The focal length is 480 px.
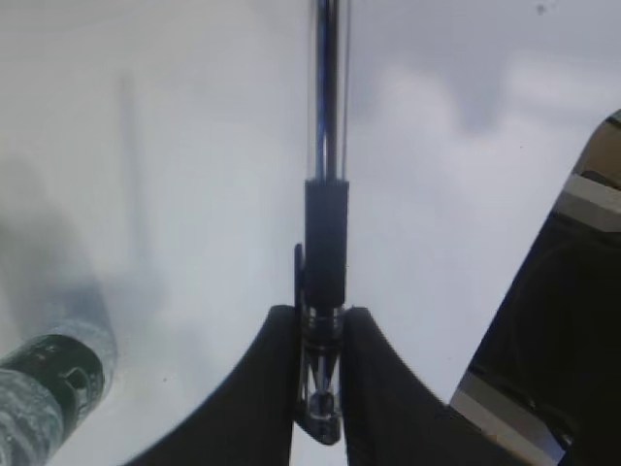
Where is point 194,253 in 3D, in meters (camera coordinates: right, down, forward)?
(-0.078, 0.024, 0.324)

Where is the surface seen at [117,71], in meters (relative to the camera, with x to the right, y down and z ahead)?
(-0.124, -0.094, 0.309)

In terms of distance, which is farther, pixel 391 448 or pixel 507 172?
pixel 507 172

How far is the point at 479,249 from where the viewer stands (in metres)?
0.330

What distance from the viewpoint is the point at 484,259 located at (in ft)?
1.085

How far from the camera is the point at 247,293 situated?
328 millimetres

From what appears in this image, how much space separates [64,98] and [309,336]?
27.4cm

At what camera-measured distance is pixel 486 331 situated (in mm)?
338

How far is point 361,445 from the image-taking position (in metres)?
0.087

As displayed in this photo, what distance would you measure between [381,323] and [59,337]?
20.8 centimetres

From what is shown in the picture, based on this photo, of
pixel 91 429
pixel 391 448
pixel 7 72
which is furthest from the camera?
pixel 91 429

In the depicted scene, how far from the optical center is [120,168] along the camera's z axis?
0.316m

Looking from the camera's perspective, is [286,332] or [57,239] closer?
[286,332]

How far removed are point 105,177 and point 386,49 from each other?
0.203 metres

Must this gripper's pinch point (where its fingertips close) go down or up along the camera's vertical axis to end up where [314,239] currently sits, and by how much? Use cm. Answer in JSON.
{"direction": "up", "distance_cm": 2.7}

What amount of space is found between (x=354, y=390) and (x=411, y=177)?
9.62 inches

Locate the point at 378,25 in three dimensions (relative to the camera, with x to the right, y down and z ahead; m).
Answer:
(0.045, -0.124, 0.311)

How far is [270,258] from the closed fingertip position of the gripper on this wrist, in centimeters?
20.7

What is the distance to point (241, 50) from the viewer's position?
1.016ft

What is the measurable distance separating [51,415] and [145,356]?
0.088 metres

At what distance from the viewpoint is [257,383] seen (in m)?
0.083

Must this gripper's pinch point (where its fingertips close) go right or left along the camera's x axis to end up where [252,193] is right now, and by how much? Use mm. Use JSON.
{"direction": "left", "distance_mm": 41}

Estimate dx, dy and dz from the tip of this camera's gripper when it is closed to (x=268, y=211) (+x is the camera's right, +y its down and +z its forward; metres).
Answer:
(-0.031, -0.036, 0.201)

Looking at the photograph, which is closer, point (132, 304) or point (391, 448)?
point (391, 448)

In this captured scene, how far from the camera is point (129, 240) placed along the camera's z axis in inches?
12.65

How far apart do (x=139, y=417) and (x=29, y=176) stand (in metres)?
0.179

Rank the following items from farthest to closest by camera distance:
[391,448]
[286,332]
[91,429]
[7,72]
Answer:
[91,429] > [7,72] > [286,332] > [391,448]
